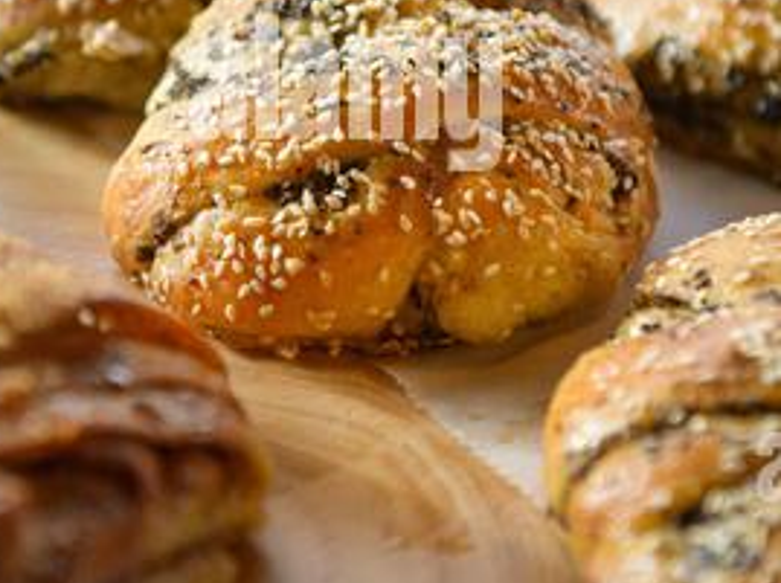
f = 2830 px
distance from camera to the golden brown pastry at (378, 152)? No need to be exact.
49 centimetres

